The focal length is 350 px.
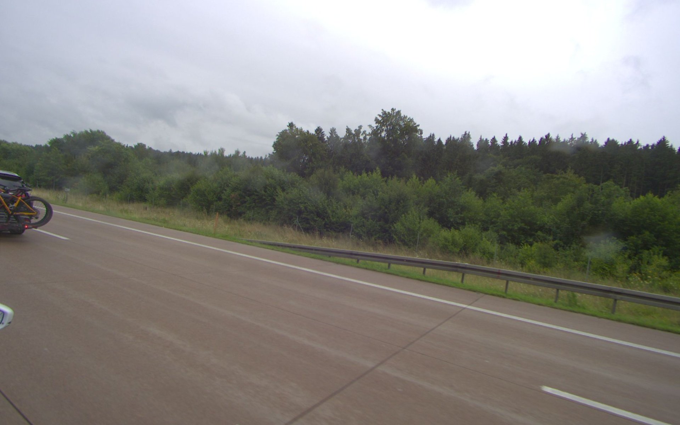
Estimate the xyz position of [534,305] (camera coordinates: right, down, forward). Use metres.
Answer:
(5.35, 2.23, 9.67)

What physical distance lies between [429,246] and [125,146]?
224 feet

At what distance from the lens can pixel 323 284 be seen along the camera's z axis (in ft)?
27.7

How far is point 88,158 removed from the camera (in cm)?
6521

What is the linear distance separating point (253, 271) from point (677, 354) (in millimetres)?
8718

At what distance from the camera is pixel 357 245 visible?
2564cm

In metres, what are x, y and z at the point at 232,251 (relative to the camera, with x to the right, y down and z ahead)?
(-3.82, 1.02, 12.25)

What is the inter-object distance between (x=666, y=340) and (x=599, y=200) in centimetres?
2492

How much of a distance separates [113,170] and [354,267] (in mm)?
69297

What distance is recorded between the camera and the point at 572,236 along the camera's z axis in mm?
28904

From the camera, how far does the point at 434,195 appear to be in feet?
112

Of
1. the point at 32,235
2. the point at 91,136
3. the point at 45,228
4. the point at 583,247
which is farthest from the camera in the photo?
the point at 91,136

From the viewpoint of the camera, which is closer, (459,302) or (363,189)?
(459,302)

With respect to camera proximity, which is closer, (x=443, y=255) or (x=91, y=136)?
(x=443, y=255)

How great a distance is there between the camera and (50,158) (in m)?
57.6

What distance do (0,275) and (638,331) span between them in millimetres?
12303

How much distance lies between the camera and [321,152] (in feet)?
253

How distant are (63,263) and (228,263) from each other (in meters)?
3.66

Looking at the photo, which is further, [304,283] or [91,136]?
[91,136]

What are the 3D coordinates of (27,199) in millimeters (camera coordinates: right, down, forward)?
(-7046, -474, 7832)

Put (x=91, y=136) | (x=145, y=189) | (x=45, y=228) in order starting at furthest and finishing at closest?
(x=91, y=136)
(x=145, y=189)
(x=45, y=228)

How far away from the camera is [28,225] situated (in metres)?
7.59

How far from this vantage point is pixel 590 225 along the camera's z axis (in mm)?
27553
